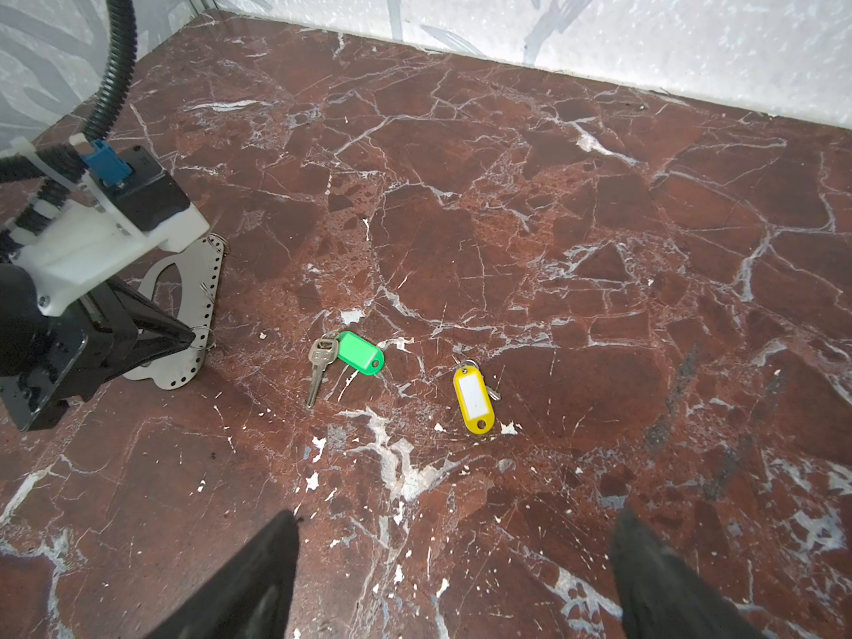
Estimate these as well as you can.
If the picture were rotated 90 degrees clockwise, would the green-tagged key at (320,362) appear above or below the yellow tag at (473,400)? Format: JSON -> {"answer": "above"}
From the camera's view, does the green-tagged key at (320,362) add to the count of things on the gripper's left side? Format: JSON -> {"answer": "yes"}
